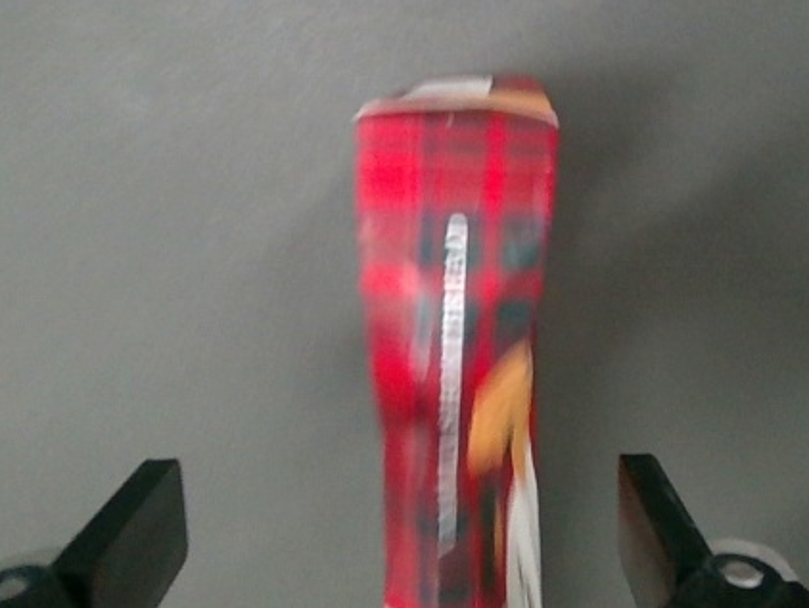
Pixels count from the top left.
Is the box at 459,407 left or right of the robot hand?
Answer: Right
